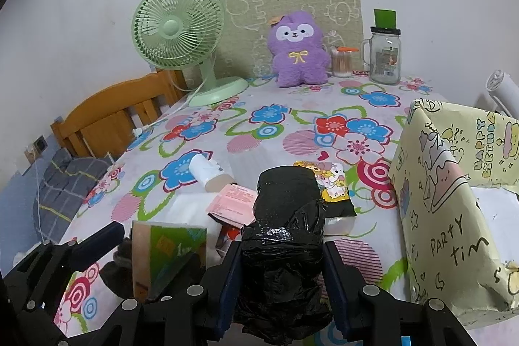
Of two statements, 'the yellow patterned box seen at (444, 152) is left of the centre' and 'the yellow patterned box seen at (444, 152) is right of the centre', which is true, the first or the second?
the second
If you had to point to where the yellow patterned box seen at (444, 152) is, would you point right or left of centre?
right
